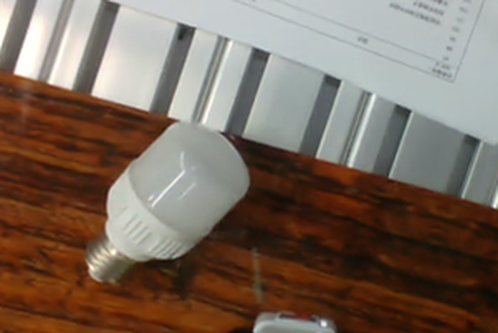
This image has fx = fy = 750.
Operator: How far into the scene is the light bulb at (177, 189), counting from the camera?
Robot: From where the picture was taken, the light bulb at (177, 189) is about 331 millimeters away.
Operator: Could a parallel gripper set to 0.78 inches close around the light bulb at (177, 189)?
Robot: nope
